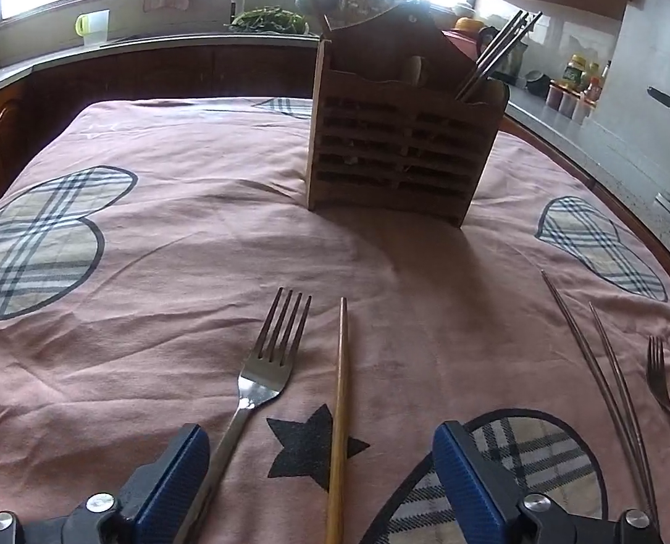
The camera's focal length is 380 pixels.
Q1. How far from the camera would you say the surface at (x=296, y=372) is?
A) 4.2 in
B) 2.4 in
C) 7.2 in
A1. C) 7.2 in

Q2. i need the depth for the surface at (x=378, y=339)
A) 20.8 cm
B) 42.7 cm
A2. A) 20.8 cm

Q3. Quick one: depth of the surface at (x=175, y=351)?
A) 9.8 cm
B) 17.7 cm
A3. B) 17.7 cm

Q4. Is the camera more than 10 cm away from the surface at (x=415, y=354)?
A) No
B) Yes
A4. B) Yes

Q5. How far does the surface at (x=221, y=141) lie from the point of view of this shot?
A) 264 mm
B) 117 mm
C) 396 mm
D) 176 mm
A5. C) 396 mm

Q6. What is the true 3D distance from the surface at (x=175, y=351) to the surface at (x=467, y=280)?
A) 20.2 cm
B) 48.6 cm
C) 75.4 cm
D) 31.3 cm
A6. A) 20.2 cm

